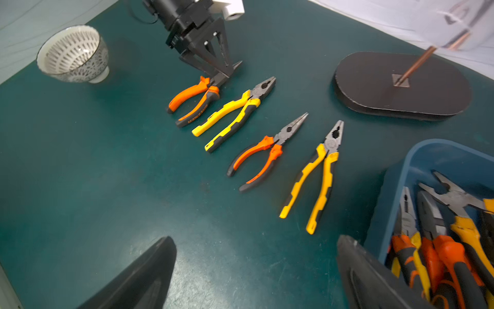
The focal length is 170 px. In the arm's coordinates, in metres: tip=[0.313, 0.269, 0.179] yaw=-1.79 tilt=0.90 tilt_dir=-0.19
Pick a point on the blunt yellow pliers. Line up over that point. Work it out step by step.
Blunt yellow pliers: pixel (326, 150)
Where the gripper would land: (260, 242)
Gap right in the image ≈ 0.108 m
Gap up in the image ≈ 0.123 m
Image right, in the arm's axes = (cos(yaw), sin(yaw)) = (cos(-1.79), sin(-1.79)) = (-0.217, -0.976)
Image up, in the arm's axes = (-sin(yaw), cos(yaw)) = (0.976, -0.217)
Move = gap right * image right + gap up * image up = 0.108 * (-0.217, -0.976) + 0.123 * (0.976, -0.217) = (0.097, -0.132) m
Target = tip + move = (0.313, 0.269) + (0.097, -0.132) = (0.410, 0.137) m
Length of the move = sqrt(0.097^2 + (-0.132)^2) = 0.164 m
Lined up already (within 0.02 m)? 0.164 >= 0.02, so no
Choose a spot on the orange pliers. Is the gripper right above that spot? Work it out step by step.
Orange pliers: pixel (208, 85)
Where the gripper would land: (260, 242)
Gap right in the image ≈ -0.098 m
Gap up in the image ≈ 0.257 m
Image right, in the arm's axes = (cos(yaw), sin(yaw)) = (cos(-1.79), sin(-1.79)) = (-0.217, -0.976)
Image up, in the arm's axes = (-sin(yaw), cos(yaw)) = (0.976, -0.217)
Move = gap right * image right + gap up * image up = -0.098 * (-0.217, -0.976) + 0.257 * (0.976, -0.217) = (0.272, 0.040) m
Target = tip + move = (0.313, 0.269) + (0.272, 0.040) = (0.585, 0.309) m
Length of the move = sqrt(0.272^2 + 0.040^2) = 0.275 m
Lined up (within 0.02 m)? 0.275 >= 0.02, so no
